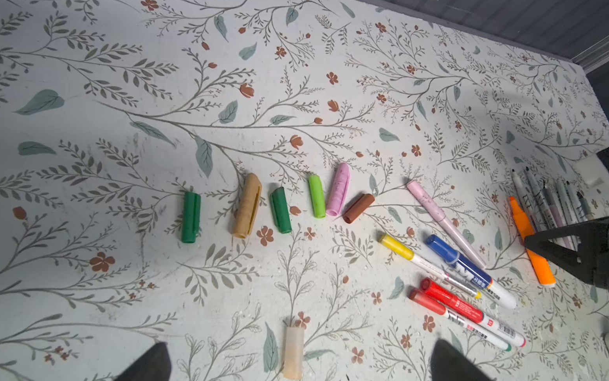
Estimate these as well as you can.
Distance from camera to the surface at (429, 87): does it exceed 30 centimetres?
yes
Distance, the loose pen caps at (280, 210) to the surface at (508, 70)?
About 54.7 centimetres, straight-line.
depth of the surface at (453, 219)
It's about 34.5 centimetres away.
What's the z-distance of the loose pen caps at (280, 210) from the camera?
It's 25.0 centimetres away.
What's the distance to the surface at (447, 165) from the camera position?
37.5 centimetres.
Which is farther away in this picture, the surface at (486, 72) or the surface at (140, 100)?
The surface at (486, 72) is the more distant one.
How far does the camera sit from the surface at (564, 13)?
57.4 centimetres, roughly.
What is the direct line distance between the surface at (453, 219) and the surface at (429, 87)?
Straight line: 19.7 centimetres.
